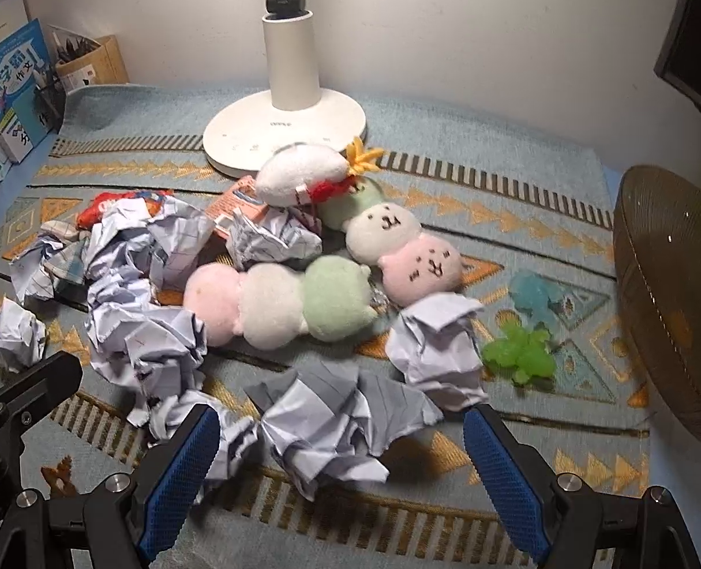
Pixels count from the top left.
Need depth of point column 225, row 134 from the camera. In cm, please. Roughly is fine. 30cm, roughly.
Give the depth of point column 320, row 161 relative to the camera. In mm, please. About 204mm.
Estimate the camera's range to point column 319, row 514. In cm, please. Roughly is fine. 15cm or so.
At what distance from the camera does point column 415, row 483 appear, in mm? It's about 164mm away.
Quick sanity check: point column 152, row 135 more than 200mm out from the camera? Yes
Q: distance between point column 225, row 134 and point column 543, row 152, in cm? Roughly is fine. Close to 33cm.
